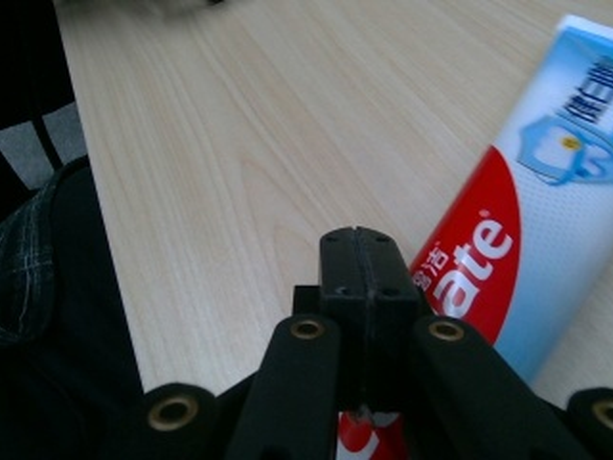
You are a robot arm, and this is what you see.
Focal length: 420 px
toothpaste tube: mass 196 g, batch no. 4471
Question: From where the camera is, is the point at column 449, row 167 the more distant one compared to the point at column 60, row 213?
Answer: no

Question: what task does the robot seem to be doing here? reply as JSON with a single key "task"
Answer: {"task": "reaching for a toothpaste tube on a table, likely to pick it up"}

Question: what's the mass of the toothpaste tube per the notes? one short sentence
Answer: The toothpaste tube's mass is 196 g.

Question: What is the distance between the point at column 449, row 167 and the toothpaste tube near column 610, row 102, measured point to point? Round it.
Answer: approximately 5 centimeters

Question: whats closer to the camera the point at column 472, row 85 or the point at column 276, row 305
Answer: the point at column 276, row 305

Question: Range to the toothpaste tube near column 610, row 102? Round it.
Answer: approximately 13 centimeters

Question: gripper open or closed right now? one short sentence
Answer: The gripper is closed, with its fingertips together.

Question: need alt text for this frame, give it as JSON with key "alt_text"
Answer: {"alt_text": "Black gripper above a light wood-grain table, with a red, white and blue toothpaste tube lying beneath it and to its right"}

